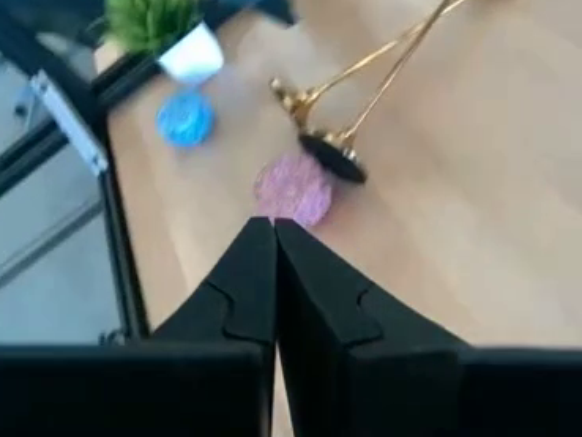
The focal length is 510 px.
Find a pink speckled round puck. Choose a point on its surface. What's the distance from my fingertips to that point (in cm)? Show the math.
Where the fingertips would meet: pixel (277, 239), depth ≈ 10.9 cm
Pink speckled round puck: pixel (291, 182), depth ≈ 41.9 cm
Forward = object depth - fingertip depth = 41.9 - 10.9 = 31.0 cm
Right of the fingertips ≈ 4.1 cm
Down from the fingertips ≈ 0.6 cm
Straight-line distance = sqrt(forward^2 + right^2 + down^2) = sqrt(31.0^2 + 4.1^2 + 0.6^2) = 31.3 cm
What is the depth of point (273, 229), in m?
0.10
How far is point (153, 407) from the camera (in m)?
0.04
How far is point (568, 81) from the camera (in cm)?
38.0
